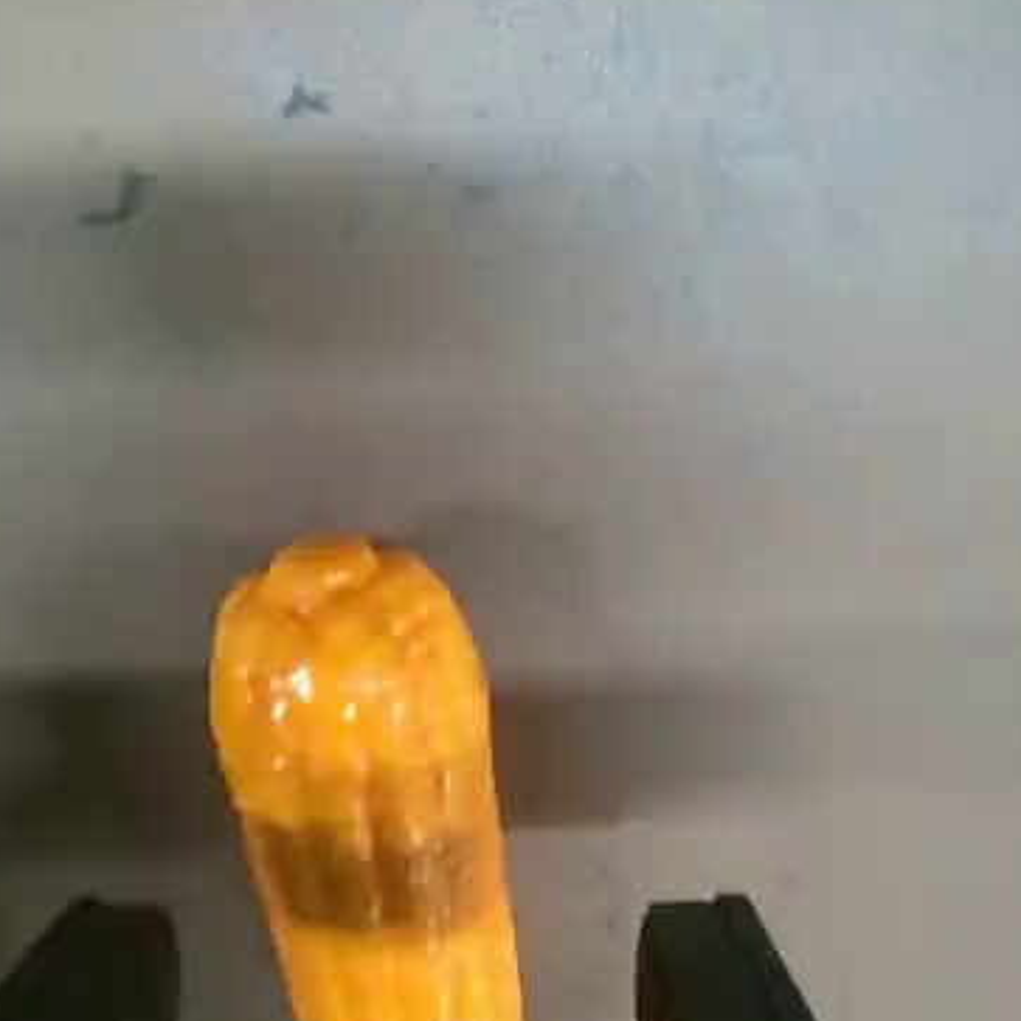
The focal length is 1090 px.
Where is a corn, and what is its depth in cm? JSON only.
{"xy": [350, 701], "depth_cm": 16.7}
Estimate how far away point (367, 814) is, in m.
0.174
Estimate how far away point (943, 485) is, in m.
0.199
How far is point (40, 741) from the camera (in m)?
0.212
